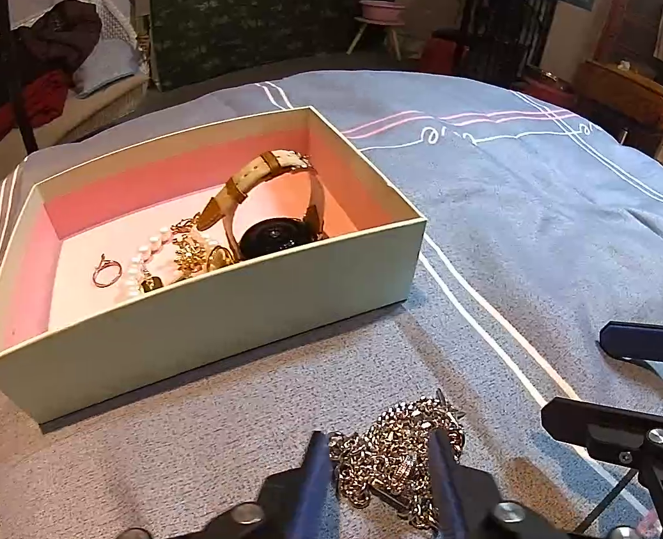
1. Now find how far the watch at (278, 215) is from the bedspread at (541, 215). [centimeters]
~18.4 centimetres
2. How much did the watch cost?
The photo can't tell me what the watch cost.
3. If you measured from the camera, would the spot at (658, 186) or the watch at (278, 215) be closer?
the watch at (278, 215)
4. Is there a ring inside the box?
Yes, a thin ring is lying in the box.
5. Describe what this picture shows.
An open, pink-lined box holding a watch and some jewelry sits on a blue cloth, with a tangled pile of metal chains in front of it near the gripper's dark fingers.
